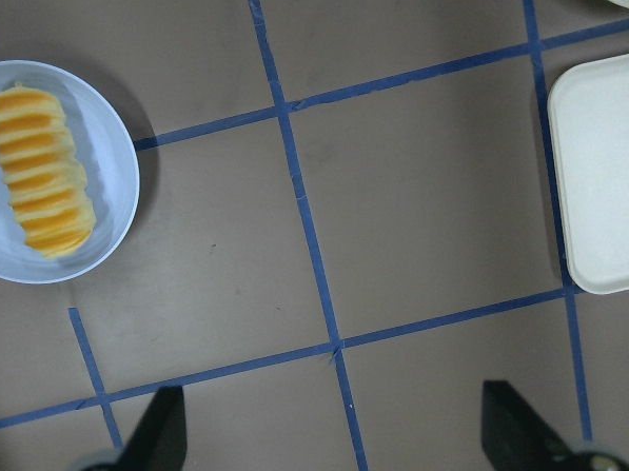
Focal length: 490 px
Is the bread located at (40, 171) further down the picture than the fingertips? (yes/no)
no
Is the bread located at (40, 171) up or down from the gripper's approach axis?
up
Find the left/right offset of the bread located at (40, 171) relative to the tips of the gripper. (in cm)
left: 23.1
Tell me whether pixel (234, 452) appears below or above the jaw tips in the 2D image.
below
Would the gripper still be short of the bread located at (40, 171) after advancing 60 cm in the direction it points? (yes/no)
no
